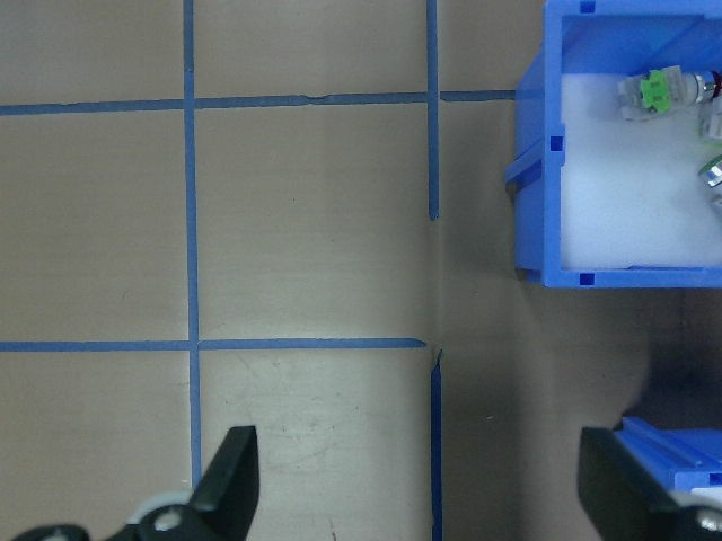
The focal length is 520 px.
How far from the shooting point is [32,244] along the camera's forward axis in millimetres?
533

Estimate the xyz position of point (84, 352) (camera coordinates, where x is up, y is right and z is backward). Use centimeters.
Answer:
(-8.3, -28.7, -53.2)

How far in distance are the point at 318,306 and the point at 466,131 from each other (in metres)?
0.225

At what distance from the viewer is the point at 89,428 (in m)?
0.533

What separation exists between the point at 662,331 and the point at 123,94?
0.583 meters

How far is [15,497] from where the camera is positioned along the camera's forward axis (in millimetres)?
538

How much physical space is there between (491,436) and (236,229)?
326mm

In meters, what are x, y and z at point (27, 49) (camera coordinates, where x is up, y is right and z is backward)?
(0.228, -0.346, -0.531)

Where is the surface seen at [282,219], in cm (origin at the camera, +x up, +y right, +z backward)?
(5.2, -8.3, -52.1)

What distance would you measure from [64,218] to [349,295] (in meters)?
0.301

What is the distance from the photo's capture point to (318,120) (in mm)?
518

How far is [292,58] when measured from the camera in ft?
1.700

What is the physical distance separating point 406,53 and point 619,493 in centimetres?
47.6

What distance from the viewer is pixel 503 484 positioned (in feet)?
1.681

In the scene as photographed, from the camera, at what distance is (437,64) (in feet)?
1.677

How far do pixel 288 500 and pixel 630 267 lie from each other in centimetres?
40.1

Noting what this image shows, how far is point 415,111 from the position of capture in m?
0.513

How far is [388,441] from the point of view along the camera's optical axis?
1.698 ft
